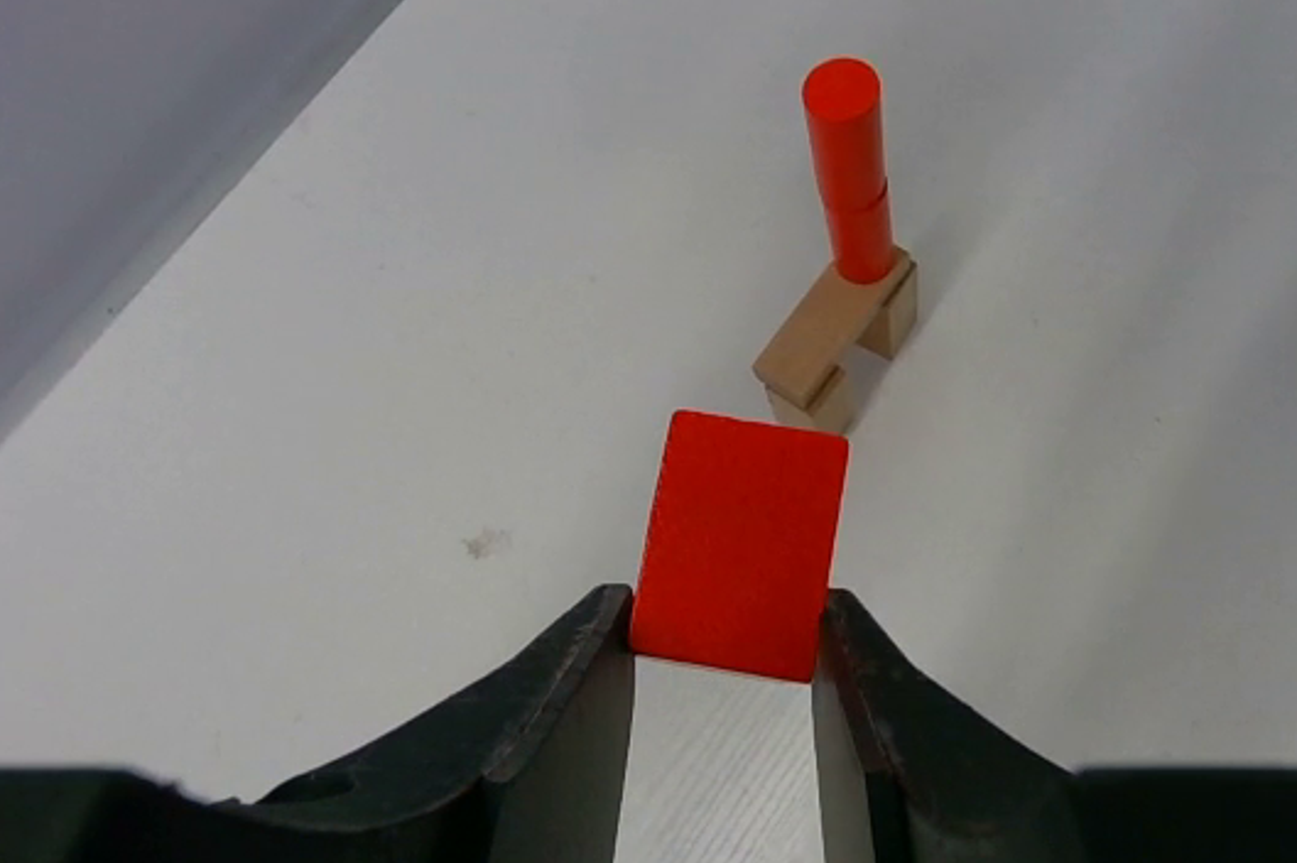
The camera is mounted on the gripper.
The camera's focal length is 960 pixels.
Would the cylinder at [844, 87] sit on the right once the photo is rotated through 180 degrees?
No
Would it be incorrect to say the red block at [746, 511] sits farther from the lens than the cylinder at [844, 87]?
Yes
